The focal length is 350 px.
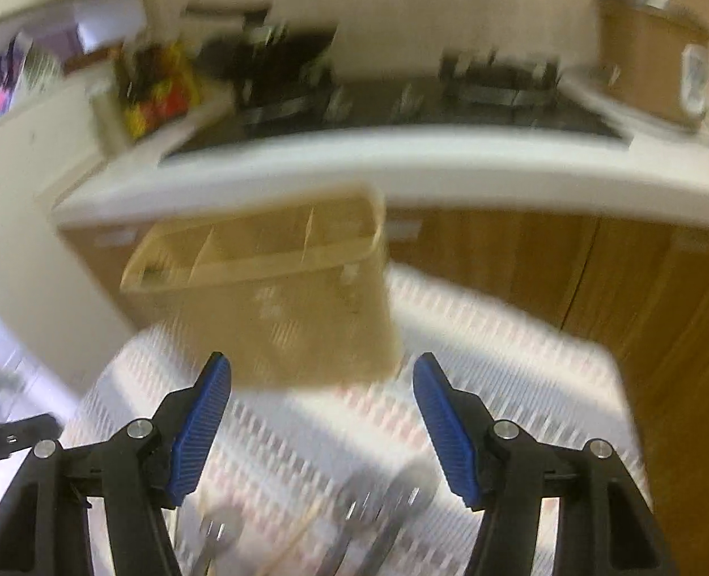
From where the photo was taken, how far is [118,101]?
562 millimetres

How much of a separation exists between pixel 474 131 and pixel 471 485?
400mm

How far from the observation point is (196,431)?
8.1 cm

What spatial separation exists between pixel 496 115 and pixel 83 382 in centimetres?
101.0

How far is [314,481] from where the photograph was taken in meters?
0.23

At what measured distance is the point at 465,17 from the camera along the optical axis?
1.999ft

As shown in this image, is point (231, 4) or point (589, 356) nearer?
point (589, 356)

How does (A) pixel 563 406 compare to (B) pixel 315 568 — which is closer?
(B) pixel 315 568

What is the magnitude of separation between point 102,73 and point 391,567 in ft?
3.51

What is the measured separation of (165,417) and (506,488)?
8.5cm

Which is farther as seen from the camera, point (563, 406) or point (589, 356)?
point (589, 356)

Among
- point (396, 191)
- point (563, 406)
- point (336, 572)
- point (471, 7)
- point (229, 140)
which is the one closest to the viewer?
point (336, 572)

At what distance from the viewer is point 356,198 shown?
0.740 ft

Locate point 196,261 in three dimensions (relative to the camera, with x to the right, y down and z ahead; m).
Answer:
(-0.120, -0.020, 0.247)

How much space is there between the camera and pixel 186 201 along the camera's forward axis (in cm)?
42.7

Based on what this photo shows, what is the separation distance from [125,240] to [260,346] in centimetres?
47.3

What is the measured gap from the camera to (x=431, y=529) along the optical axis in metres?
0.19

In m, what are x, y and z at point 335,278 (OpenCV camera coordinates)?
(-0.011, -0.006, 0.196)

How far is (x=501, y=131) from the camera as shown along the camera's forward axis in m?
0.37

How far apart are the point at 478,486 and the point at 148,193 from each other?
52.0cm

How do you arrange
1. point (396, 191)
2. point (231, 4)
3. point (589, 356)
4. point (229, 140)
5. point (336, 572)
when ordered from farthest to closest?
point (231, 4), point (229, 140), point (396, 191), point (589, 356), point (336, 572)

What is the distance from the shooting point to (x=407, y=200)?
0.36 meters

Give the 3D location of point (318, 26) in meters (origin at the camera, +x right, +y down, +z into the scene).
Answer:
(-0.051, -0.441, 0.467)
